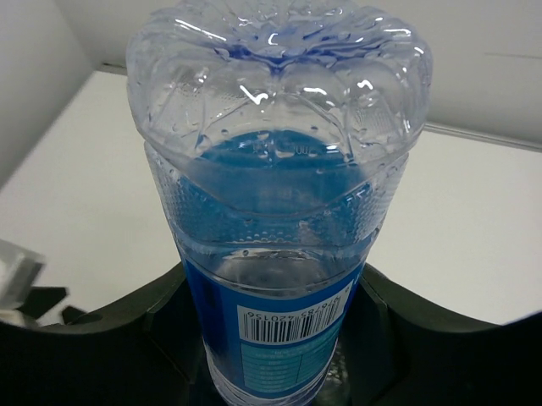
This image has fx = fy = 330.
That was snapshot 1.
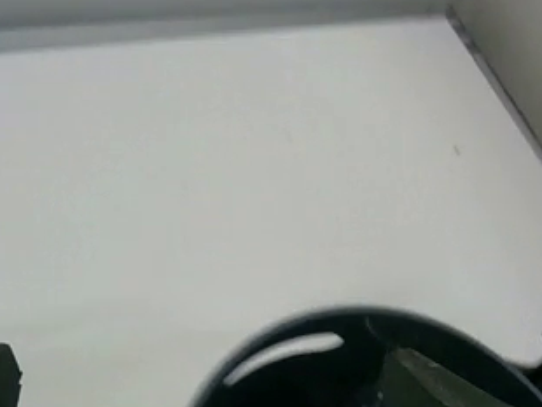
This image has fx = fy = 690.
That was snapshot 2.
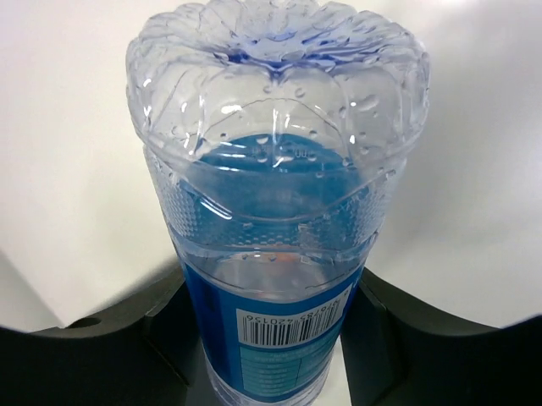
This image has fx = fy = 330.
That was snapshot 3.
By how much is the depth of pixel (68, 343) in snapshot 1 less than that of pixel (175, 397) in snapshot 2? 45.2 cm
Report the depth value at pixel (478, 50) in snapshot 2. 87.4 cm
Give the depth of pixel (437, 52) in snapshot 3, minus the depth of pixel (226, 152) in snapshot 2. -46.7 cm
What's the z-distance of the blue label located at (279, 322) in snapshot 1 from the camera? 8.9 cm
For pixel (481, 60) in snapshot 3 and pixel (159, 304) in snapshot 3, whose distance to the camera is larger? Pixel (481, 60) in snapshot 3
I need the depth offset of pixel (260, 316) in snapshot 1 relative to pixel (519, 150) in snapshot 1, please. -55.1 cm
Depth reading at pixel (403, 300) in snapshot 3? 8.7 cm
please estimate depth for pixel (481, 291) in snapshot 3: 22.6 cm
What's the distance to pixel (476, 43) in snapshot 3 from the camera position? 17.0 cm
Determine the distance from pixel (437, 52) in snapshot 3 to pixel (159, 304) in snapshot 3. 18.8 cm
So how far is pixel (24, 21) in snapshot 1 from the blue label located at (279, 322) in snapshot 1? 88.4 cm
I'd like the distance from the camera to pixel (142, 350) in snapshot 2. 51.0 cm
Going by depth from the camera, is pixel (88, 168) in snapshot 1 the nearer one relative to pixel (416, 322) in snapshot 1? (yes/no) No
